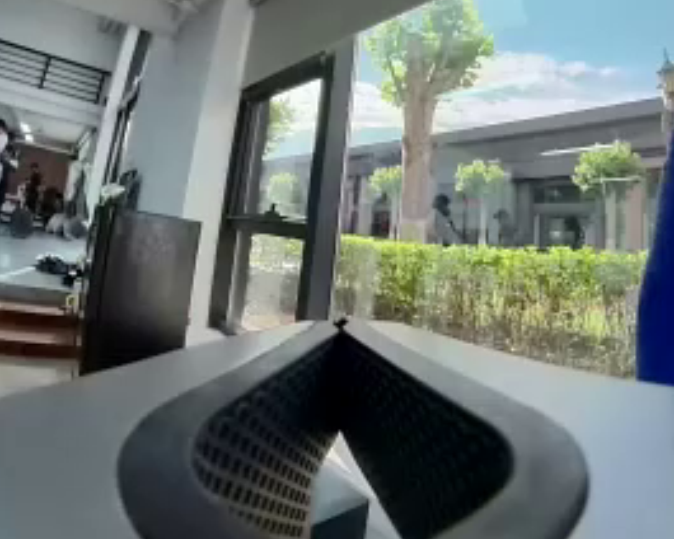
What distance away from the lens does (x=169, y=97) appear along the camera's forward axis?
106.21 inches

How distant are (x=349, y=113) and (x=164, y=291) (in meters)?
1.116

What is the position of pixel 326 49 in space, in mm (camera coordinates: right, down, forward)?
(-49, -997, 1552)

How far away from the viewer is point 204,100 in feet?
6.945

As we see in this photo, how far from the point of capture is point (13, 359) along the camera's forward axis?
206.9 centimetres

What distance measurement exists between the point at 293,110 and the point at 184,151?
790 mm

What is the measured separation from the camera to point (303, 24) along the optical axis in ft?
5.612

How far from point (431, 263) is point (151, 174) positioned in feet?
7.886

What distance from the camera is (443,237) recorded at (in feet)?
4.705

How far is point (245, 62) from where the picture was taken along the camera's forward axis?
2.215m

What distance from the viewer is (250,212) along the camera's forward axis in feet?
7.546

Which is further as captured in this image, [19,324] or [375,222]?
[19,324]

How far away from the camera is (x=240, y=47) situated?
86.06 inches

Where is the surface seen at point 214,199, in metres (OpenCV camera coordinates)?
(-0.754, -0.404, 2.288)

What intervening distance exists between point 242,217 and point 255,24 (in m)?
1.308

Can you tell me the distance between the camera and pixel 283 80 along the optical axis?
1.956m

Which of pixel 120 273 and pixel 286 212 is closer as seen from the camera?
pixel 120 273

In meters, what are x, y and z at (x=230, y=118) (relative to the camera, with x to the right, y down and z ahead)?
(-0.690, -0.928, 2.241)

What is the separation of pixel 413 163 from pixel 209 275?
1470 millimetres

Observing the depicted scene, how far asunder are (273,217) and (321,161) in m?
0.495

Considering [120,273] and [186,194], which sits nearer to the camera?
[120,273]
